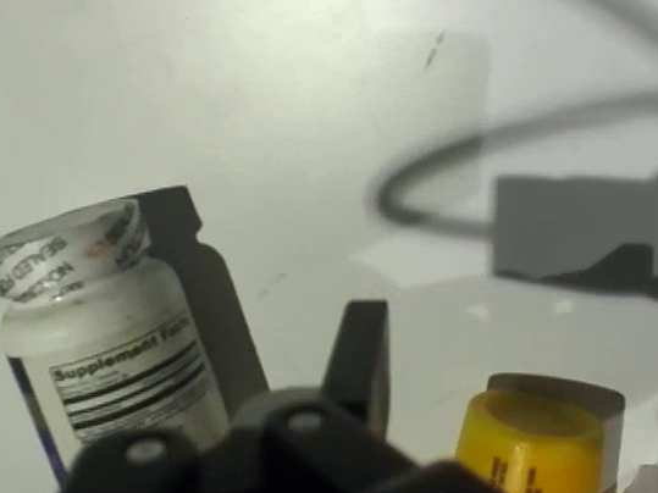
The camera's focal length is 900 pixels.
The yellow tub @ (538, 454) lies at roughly 22.0 cm from the camera.
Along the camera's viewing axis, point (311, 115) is 24.7 cm out.
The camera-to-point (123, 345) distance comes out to 23.3 cm.
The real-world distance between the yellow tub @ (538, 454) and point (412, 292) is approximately 6.0 cm.
